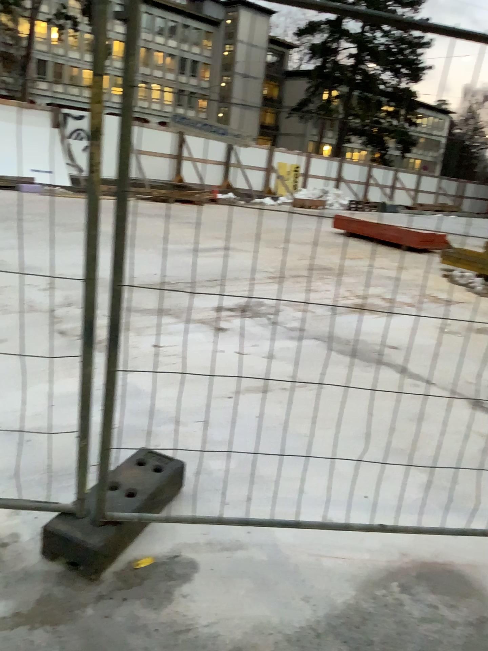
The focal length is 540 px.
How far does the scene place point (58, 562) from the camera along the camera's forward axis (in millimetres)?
1952

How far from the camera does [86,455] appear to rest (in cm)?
217

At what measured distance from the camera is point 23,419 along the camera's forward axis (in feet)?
9.37

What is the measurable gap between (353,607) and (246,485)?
0.78 meters

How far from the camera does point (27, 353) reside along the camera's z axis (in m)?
3.62

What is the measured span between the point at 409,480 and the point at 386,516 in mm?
260

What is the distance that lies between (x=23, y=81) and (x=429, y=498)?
241 cm

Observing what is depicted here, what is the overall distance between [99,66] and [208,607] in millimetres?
1791

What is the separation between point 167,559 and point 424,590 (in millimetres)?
1002

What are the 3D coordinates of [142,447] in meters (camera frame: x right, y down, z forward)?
(-0.48, 0.61, 2.55)

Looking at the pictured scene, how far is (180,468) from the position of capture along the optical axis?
252 centimetres

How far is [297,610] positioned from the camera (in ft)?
6.27

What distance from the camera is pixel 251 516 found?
2.41 m

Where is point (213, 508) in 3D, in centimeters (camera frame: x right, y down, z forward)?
(-13, 86, 244)

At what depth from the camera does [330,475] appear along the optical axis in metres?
2.64

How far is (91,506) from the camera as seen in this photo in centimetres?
205

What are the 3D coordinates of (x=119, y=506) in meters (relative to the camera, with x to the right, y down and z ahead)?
(-0.50, 0.75, 2.17)
